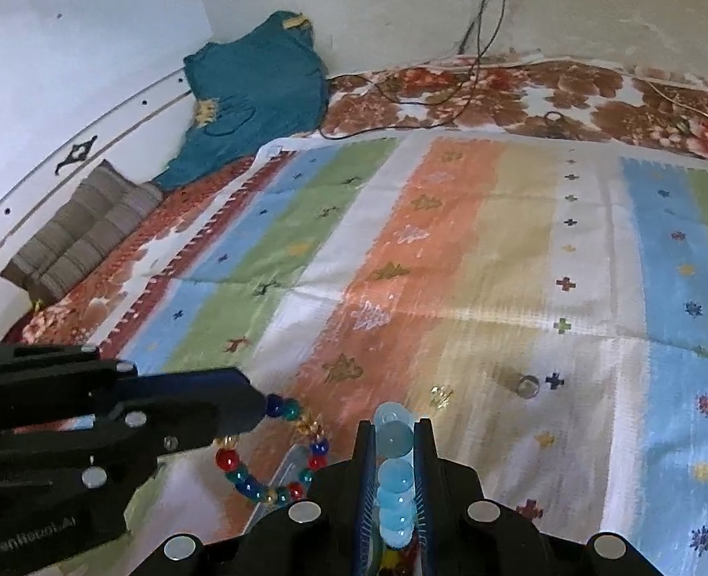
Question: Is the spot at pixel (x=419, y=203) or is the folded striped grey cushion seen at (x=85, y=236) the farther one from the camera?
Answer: the folded striped grey cushion seen at (x=85, y=236)

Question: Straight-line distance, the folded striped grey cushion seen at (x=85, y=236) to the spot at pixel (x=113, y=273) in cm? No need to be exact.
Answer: The distance is about 16 centimetres.

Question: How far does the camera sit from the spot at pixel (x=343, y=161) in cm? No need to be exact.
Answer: Its depth is about 71 centimetres.

